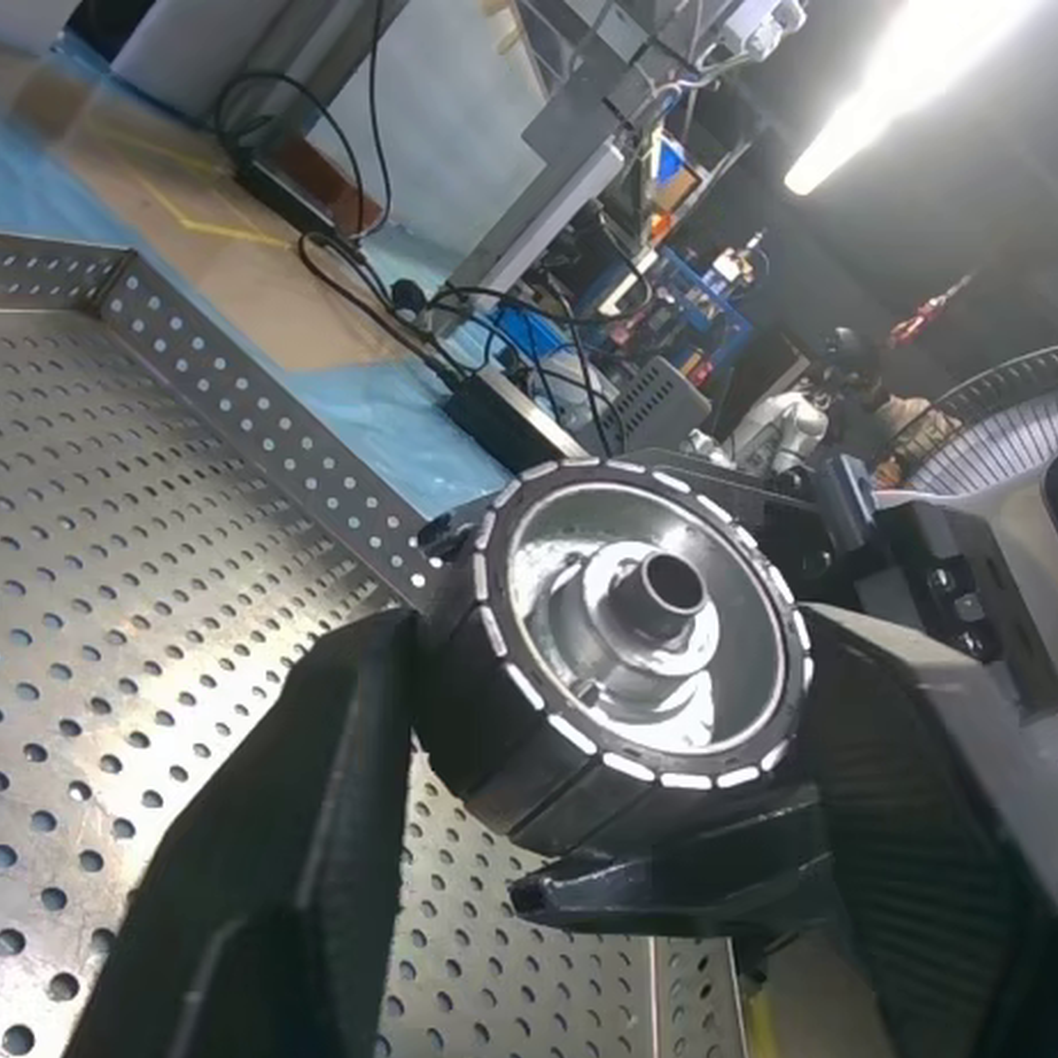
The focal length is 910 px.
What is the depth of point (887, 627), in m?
0.10
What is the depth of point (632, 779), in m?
0.09
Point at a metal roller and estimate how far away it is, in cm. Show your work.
Position in the image: (620, 648)
Edges: (469, 532), (727, 790)
Apparent span = √((727 - 469)² + (790 - 532)²) = 365 px
True span ≈ 3.7 cm
Distance = focal length · true span / apparent span = 910 · 3.7 / 365 = 9.2 cm
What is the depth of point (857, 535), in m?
0.15
